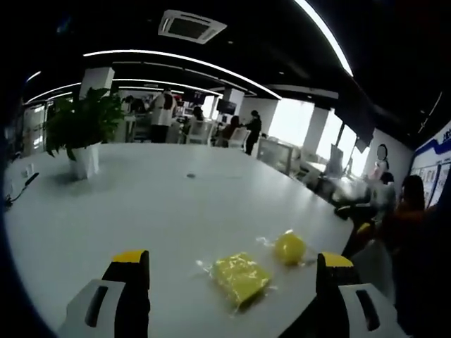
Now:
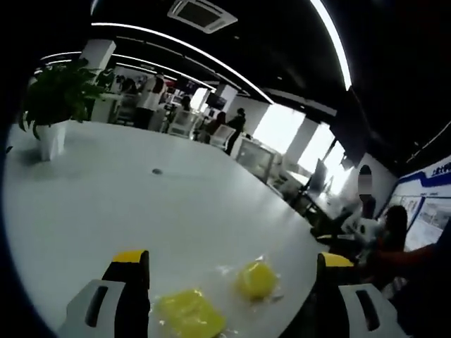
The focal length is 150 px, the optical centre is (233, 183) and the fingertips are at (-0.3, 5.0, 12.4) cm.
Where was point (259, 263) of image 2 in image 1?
[291, 234]
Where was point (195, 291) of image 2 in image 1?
[243, 253]
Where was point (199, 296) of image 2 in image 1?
[246, 256]
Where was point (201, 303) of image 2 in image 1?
[250, 261]
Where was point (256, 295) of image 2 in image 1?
[290, 260]
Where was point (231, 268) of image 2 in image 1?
[267, 240]
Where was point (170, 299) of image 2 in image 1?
[224, 260]
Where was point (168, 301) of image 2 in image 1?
[222, 262]
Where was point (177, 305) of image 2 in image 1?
[230, 265]
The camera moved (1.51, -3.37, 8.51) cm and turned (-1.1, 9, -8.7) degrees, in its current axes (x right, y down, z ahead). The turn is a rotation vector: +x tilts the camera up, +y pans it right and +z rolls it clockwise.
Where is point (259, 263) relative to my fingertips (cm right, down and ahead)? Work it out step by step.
In image 1: (291, 234)
Lens distortion: too large to triangulate
Depth ≈ 28.7 cm
Right of the camera ≈ 5.7 cm
Down from the camera ≈ 17.2 cm
From the fingertips = (right, down, depth) - fingertips = (5.7, 17.2, 28.7) - (-0.3, 5.0, 12.4) = (6.0, 12.2, 16.3) cm
Between the fingers? no
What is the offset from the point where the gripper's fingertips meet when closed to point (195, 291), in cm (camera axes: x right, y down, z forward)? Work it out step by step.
In image 1: (243, 253)
Lens distortion: too large to triangulate
Depth ≈ 17.6 cm
Right of the camera ≈ -5.6 cm
Down from the camera ≈ 16.2 cm
From the fingertips = (right, down, depth) - fingertips = (-5.6, 16.2, 17.6) - (-0.3, 5.0, 12.4) = (-5.3, 11.2, 5.2) cm
Between the fingers? no
